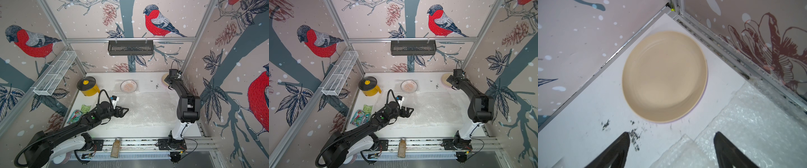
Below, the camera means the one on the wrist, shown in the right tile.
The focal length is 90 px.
Side offset from my fingertips to the smooth cream plate at (664, 77)? Answer: 1.9 cm left
Question for the scene: gripper goes 10 cm ahead in its facing direction — is the smooth cream plate at (664, 77) still beyond it? Reply YES or NO. Answer: YES
